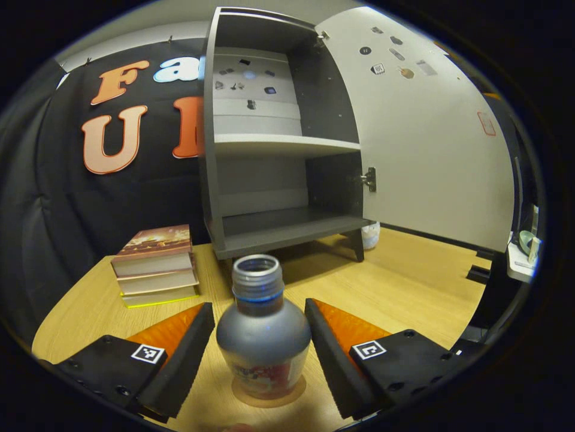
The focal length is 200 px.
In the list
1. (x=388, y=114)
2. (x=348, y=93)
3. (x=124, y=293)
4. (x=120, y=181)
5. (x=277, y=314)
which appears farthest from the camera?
(x=120, y=181)

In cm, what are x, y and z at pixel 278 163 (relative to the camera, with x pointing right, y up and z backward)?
(-2.7, 19.6, -61.1)

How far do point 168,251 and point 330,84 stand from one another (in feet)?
2.226

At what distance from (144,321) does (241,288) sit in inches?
12.66

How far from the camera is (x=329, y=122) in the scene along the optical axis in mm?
517

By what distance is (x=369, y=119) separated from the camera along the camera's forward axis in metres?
0.379

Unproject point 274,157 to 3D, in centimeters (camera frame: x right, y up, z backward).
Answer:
(-3.4, 19.7, -54.5)

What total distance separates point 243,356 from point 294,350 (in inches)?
1.26

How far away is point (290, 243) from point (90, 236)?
829 millimetres

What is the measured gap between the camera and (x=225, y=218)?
1.787 feet

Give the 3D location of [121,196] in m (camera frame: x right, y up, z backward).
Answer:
(-0.621, 0.090, -0.524)

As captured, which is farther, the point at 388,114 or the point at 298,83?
the point at 298,83

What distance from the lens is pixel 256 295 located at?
9.3 centimetres

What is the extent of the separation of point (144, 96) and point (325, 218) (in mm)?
890

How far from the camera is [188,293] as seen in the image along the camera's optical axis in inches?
13.38

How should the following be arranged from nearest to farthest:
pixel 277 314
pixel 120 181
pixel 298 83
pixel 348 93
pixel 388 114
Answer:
pixel 277 314
pixel 388 114
pixel 348 93
pixel 120 181
pixel 298 83

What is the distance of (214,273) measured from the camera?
18.12 inches

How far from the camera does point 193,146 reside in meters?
0.618

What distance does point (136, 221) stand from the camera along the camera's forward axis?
0.571 meters

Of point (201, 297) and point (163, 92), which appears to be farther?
point (163, 92)

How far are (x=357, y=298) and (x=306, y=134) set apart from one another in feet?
1.947

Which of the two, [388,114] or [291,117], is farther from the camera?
[291,117]

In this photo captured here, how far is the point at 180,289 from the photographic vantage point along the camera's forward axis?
0.329 m
